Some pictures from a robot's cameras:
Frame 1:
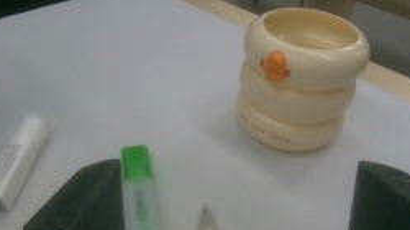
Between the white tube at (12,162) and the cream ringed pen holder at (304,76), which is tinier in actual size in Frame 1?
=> white tube
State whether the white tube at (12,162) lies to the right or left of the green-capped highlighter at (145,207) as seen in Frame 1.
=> left
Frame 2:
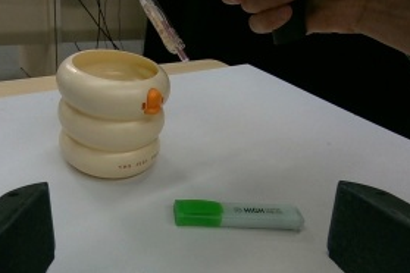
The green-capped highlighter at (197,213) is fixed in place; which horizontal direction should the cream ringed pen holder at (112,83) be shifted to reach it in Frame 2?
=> right
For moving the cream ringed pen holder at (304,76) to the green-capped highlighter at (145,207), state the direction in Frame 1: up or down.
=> down
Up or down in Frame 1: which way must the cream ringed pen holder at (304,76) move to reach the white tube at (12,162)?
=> down
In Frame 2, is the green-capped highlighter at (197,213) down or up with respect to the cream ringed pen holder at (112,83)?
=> down
